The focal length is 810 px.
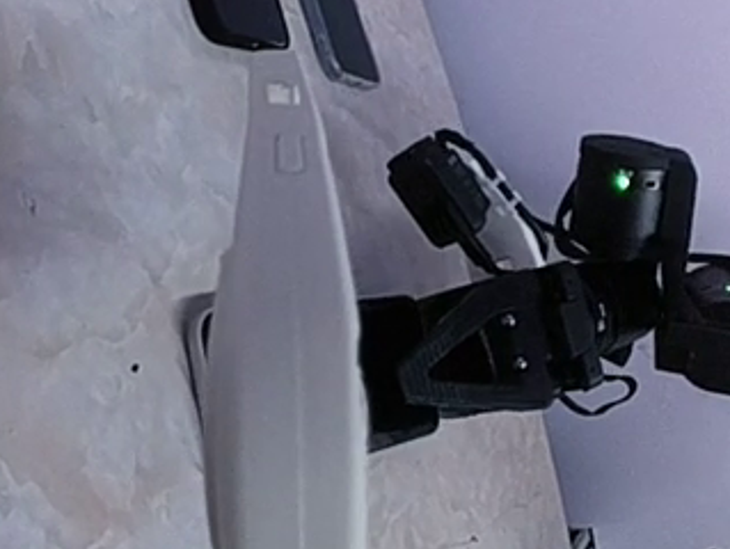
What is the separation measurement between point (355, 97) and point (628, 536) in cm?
52.5

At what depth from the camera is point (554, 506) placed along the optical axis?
689 millimetres

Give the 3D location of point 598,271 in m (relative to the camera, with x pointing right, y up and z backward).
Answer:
(0.130, 0.002, -0.438)

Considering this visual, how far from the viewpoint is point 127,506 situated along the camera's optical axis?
9.69 inches

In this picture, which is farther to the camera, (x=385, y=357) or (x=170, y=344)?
(x=385, y=357)

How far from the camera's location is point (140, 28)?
32.8 cm

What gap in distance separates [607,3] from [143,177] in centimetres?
61.5

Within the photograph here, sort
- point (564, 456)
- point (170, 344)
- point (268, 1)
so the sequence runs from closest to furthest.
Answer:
point (170, 344) → point (268, 1) → point (564, 456)

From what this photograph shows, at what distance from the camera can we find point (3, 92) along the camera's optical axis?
24.5 centimetres

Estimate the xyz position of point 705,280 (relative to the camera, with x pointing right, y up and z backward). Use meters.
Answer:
(0.196, -0.003, -0.438)

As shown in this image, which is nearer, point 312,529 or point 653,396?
point 312,529

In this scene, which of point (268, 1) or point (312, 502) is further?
point (268, 1)

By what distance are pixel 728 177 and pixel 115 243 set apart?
625 mm

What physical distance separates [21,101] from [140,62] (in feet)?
0.257

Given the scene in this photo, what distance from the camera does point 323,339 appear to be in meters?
0.067

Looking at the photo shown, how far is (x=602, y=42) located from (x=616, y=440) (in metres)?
0.393

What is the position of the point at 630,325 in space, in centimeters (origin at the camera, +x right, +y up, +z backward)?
(15.1, -2.9, -44.5)

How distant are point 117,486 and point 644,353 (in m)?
0.620

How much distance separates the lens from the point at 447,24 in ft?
2.733

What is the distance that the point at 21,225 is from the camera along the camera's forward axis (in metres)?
0.239

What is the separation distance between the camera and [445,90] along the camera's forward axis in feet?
2.417

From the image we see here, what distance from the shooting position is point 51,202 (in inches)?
9.96

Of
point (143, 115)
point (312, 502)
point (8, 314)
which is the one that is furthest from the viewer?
point (143, 115)
